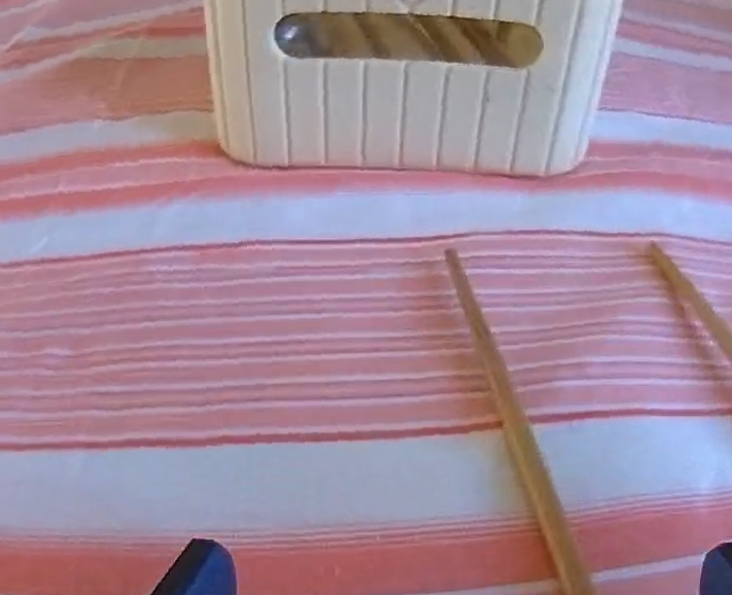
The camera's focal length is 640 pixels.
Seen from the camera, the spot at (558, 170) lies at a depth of 10 in.
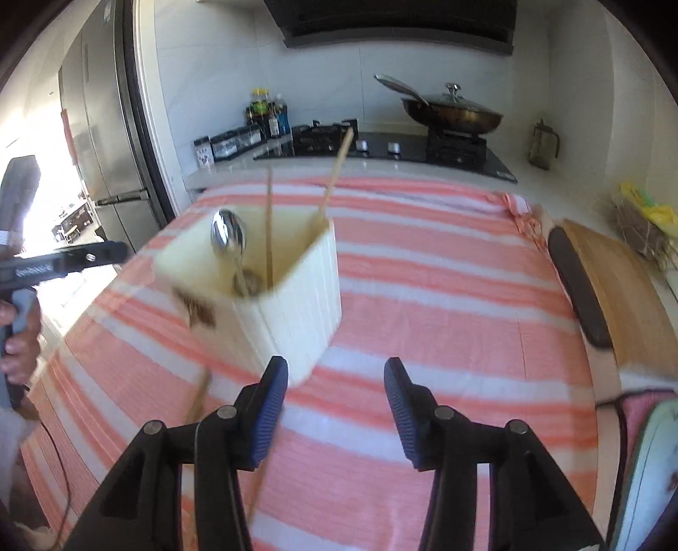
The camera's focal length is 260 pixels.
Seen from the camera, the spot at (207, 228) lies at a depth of 10 in.
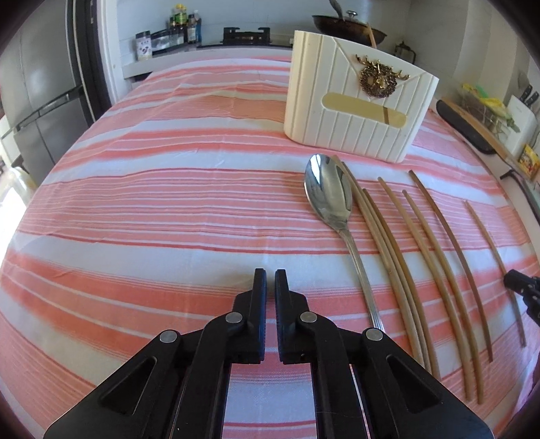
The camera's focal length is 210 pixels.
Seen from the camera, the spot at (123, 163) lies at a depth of 7 in.
